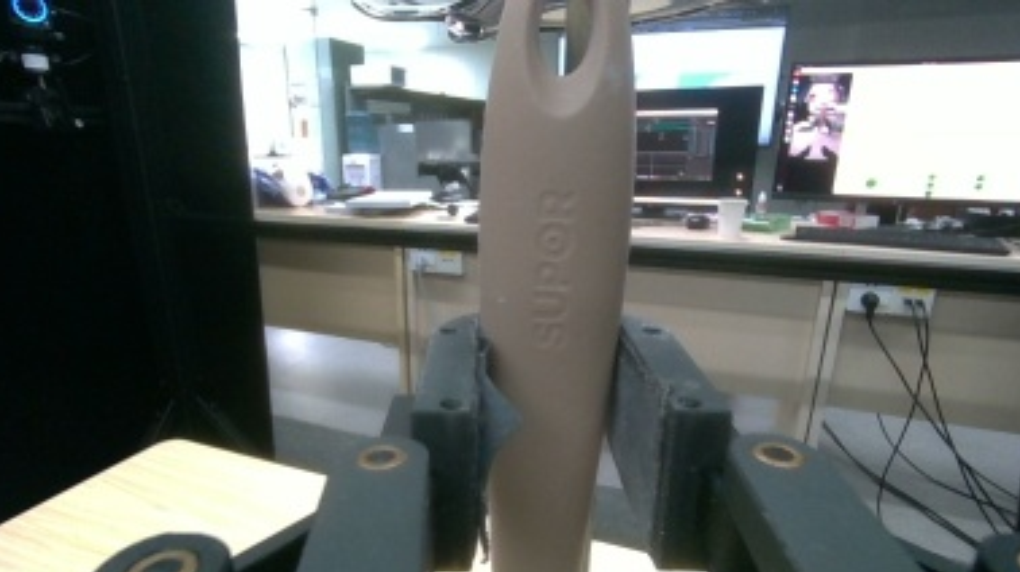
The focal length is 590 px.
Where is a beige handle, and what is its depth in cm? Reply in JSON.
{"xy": [559, 117], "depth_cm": 8.4}
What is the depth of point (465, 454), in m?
0.077
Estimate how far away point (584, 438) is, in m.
0.104
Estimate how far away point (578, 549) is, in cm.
11.8
